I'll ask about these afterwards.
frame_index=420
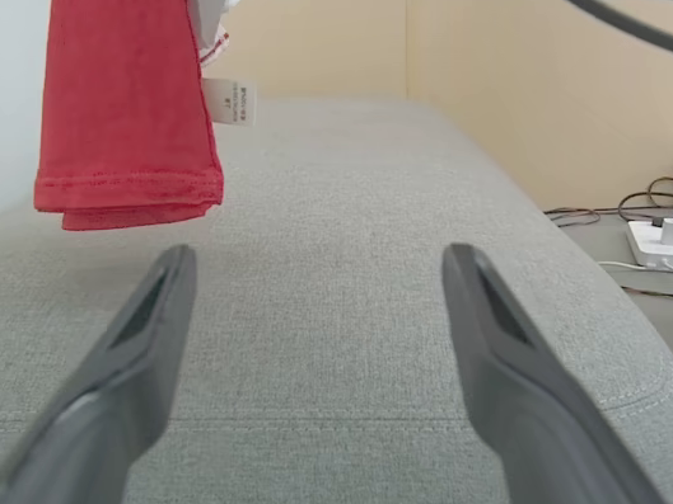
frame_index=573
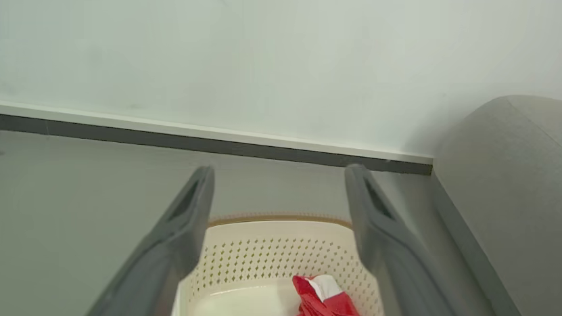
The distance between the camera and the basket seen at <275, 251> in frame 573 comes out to 0.522 meters.
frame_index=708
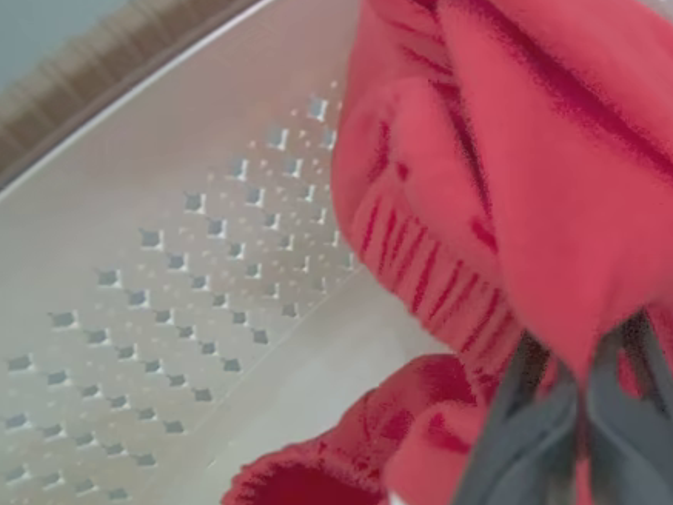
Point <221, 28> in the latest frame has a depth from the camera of 0.182 meters.
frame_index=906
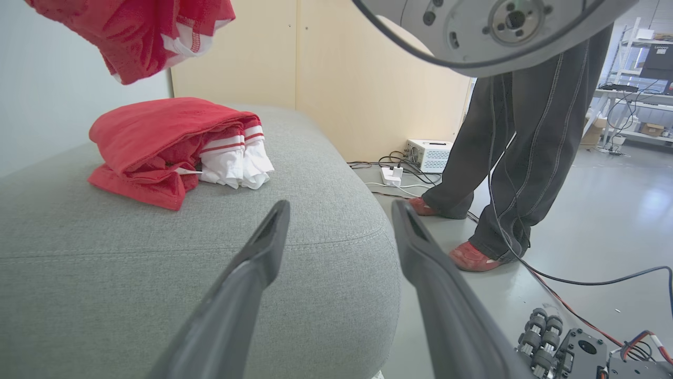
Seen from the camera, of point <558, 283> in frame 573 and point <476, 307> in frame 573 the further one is point <476, 307> in frame 573.
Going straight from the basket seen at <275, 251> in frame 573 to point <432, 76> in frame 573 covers 0.514 meters.
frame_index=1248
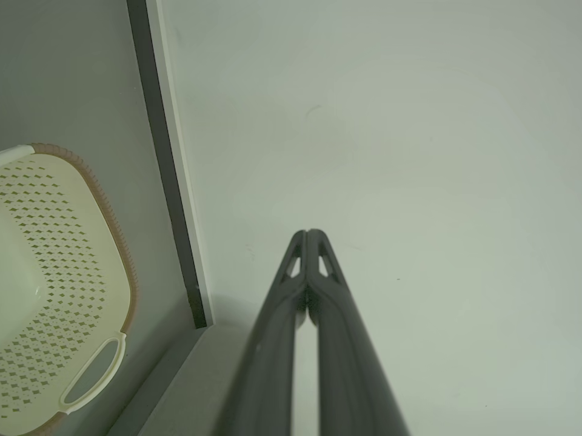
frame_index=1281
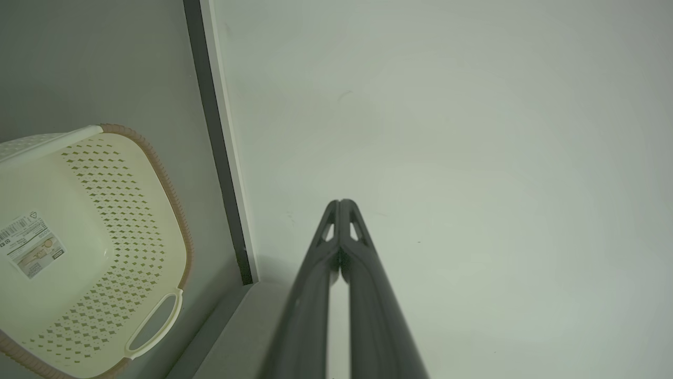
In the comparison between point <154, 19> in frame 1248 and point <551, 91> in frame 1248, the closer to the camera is point <551, 91> in frame 1248.
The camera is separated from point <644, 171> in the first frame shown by 1.615 meters.
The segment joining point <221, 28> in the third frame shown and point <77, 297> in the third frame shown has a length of 0.076 meters.
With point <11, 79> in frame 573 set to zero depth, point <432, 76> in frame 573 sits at 0.141 meters.
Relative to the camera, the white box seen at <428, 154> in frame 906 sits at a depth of 1.636 meters.
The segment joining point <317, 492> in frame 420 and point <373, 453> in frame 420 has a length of 0.027 meters.
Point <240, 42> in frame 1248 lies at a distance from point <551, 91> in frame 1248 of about 0.507 meters.
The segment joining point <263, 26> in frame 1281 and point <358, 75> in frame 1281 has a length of 0.211 meters.
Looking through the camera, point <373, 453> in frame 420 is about 0.251 meters away.
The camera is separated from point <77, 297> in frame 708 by 0.209 meters.
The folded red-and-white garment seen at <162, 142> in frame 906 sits 0.228 meters from the camera.
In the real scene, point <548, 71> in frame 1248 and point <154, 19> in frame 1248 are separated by 0.640 meters, point to point.
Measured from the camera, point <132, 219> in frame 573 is 0.570 meters away.
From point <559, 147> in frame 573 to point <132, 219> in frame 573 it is 0.729 meters.
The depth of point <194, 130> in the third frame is 0.198 meters.
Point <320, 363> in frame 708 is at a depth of 0.254 meters.
